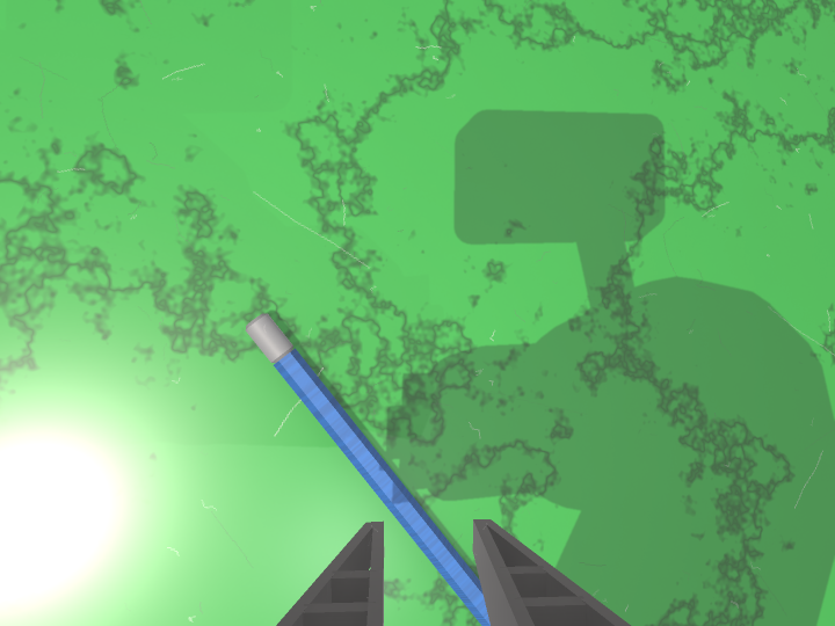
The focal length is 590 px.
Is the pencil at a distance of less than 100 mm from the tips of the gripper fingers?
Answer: Yes.
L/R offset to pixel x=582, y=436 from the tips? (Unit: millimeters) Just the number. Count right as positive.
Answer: 60
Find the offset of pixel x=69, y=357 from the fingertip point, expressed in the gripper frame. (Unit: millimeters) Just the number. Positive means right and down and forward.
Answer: -104, -37, 43
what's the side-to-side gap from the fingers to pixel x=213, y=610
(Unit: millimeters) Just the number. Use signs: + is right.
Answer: -62
